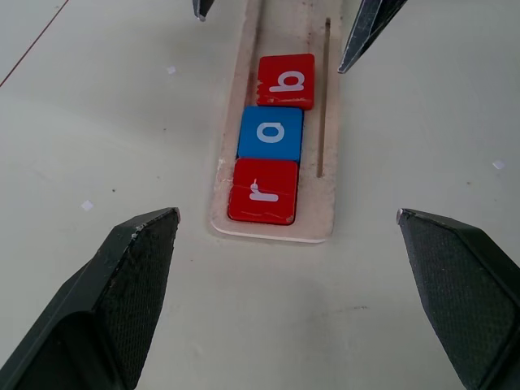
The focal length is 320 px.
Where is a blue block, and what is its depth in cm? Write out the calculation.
Pixel: (270, 129)
Endpoints: (240, 130), (302, 135)
Apparent size = √((302 - 240)² + (135 - 130)²) = 62 px
True size ≈ 3.1 cm
Distance = focal length · true size / apparent size = 320 · 3.1 / 62 = 16.0 cm
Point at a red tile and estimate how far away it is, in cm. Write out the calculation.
Pixel: (262, 197)
Endpoints: (231, 188), (295, 193)
Apparent size = √((295 - 231)² + (193 - 188)²) = 64 px
True size ≈ 2.9 cm
Distance = focal length · true size / apparent size = 320 · 2.9 / 64 = 14.5 cm
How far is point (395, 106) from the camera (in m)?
0.170
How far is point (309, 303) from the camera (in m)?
0.138
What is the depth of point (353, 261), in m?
0.143
